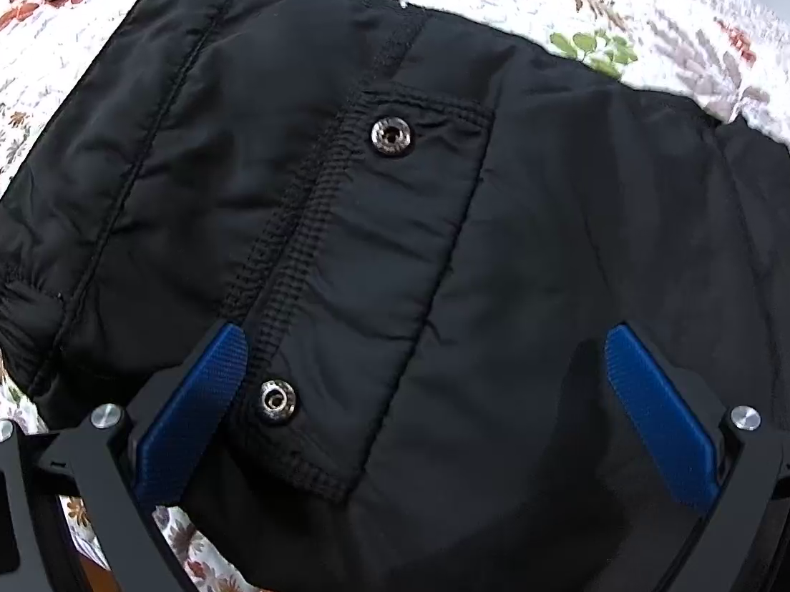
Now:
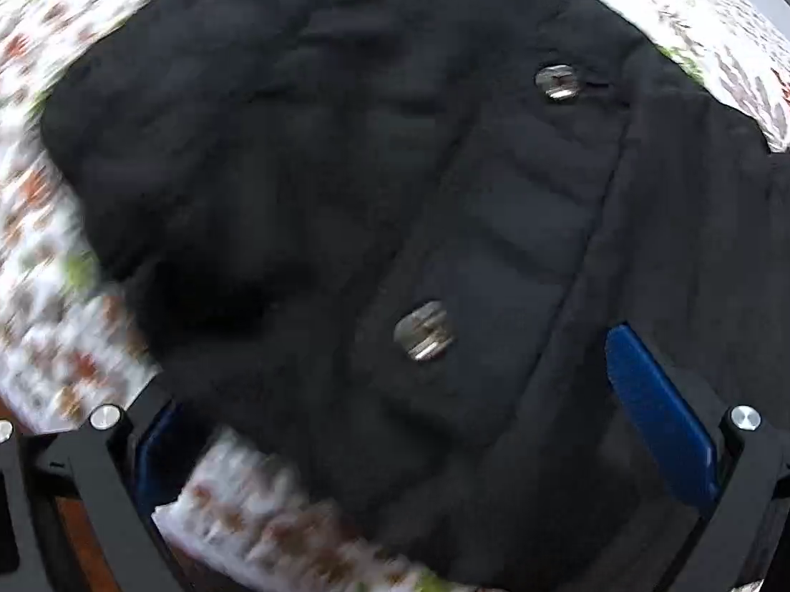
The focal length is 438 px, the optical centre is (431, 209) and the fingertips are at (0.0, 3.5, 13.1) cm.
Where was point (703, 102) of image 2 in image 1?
[599, 98]
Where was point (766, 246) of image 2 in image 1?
[706, 233]
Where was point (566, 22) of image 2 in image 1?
[413, 60]
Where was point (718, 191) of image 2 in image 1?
[633, 195]
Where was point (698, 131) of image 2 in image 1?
[599, 130]
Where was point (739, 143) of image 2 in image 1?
[657, 129]
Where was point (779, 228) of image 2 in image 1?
[722, 207]
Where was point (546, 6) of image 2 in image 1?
[386, 51]
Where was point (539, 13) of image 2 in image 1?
[379, 62]
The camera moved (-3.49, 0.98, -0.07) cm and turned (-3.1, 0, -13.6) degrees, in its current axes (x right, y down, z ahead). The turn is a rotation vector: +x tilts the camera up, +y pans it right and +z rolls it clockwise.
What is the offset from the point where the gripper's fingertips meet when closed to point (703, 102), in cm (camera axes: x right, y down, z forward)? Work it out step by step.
In image 1: (599, 98)
Lens distortion: too large to triangulate
Depth by eye ≈ 15.1 cm
Right of the camera ≈ 11.1 cm
Down from the camera ≈ -4.4 cm
Offset = (right, down, depth) - fingertips = (11.1, -4.4, 15.1) - (0.0, 3.5, 13.1) = (11.1, -7.9, 2.0) cm
Is that point where the fingertips would close? no
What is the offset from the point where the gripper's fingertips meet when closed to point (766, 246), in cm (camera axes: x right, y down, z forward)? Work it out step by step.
In image 1: (706, 233)
Lens distortion: too large to triangulate
Depth by eye ≈ 14.0 cm
Right of the camera ≈ 13.6 cm
Down from the camera ≈ 1.5 cm
Offset = (right, down, depth) - fingertips = (13.6, 1.5, 14.0) - (0.0, 3.5, 13.1) = (13.6, -2.0, 0.9) cm
Is that point where the fingertips would close? no
